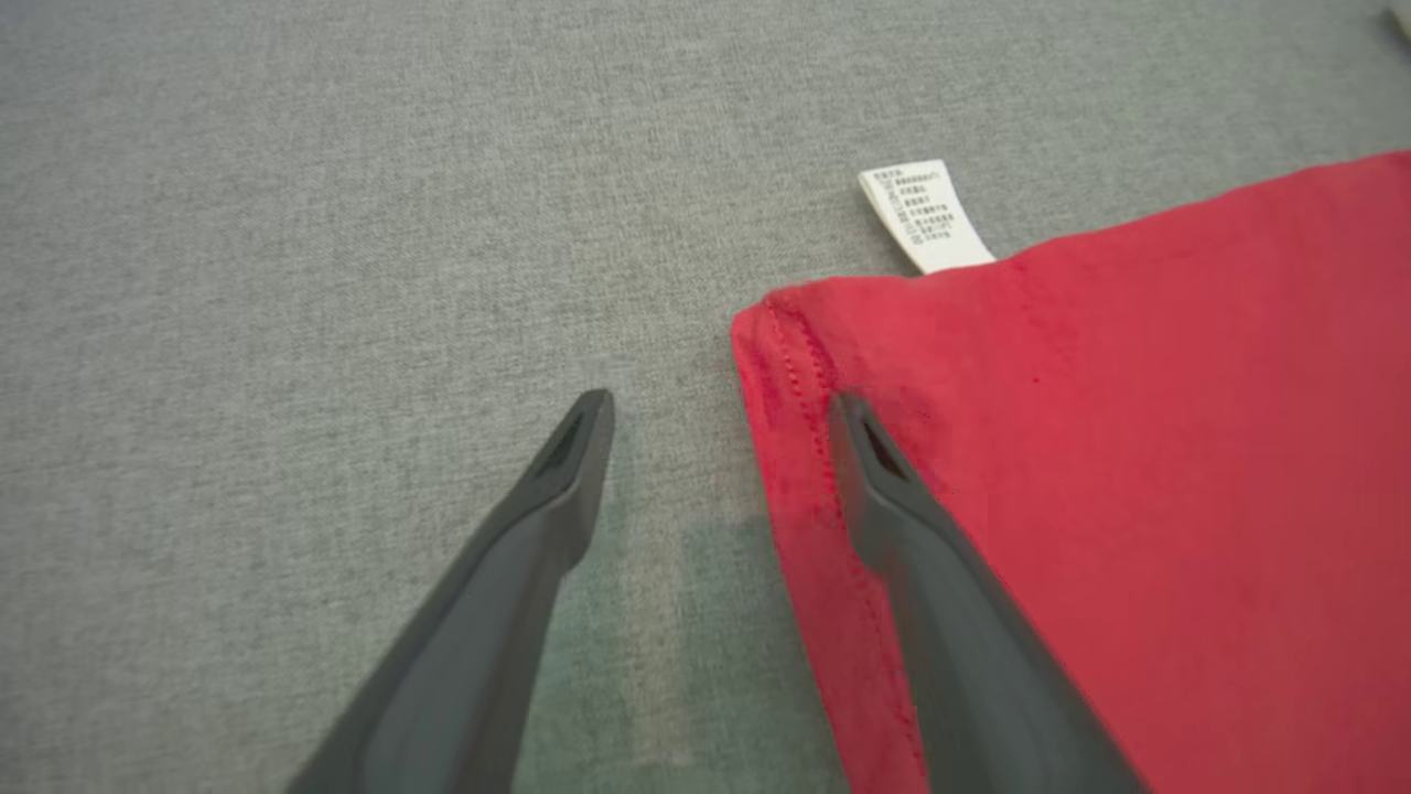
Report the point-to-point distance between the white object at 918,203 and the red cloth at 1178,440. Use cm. Measured in 3D, the distance from the white object at 918,203 to the red cloth at 1178,440 is 8.0 cm.
